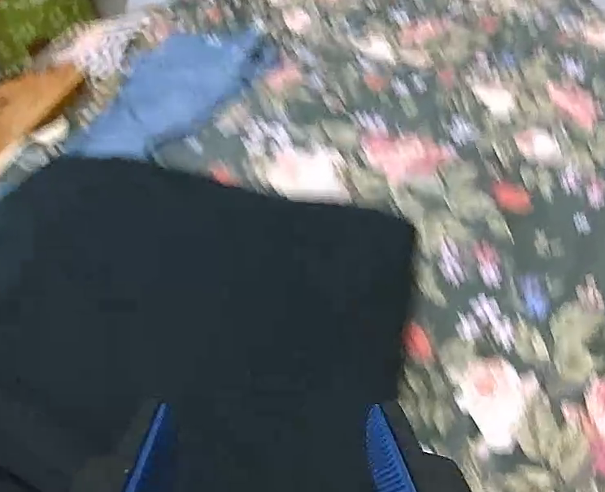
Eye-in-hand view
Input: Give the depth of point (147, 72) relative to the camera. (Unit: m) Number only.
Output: 0.568
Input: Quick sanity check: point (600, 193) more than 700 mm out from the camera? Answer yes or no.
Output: no
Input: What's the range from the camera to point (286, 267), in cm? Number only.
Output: 23.3
